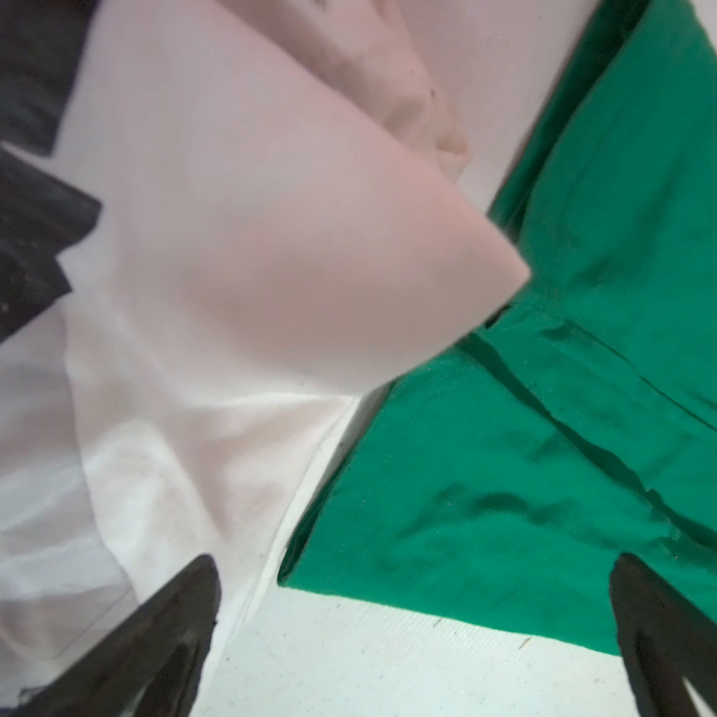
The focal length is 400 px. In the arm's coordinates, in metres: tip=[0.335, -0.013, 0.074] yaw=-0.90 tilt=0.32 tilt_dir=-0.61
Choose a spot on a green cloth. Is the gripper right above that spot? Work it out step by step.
Green cloth: at (680, 411)
Going straight down, the gripper lands at: (358, 433)
Offset right in the picture ≈ 0.159 m
Offset up in the picture ≈ -0.017 m (measured parallel to the ground, though from here the point appears above the landing spot)
Picture right, in the arm's axes = (cos(yaw), sin(yaw)) = (cos(-0.90), sin(-0.90)) = (0.622, -0.783)
Picture up, in the arm's axes = (-sin(yaw), cos(yaw)) = (0.783, 0.622)
Move = offset right · picture right + offset up · picture up = 0.159 · (0.622, -0.783) + (-0.017) · (0.783, 0.622) = (0.086, -0.135) m
Target = tip + move = (0.335, -0.013) + (0.086, -0.135) = (0.421, -0.148) m
Distance to move = √(0.086² + (-0.135)²) = 0.160 m
Lined up (within 0.02 m)? 0.160 ≥ 0.02, so no
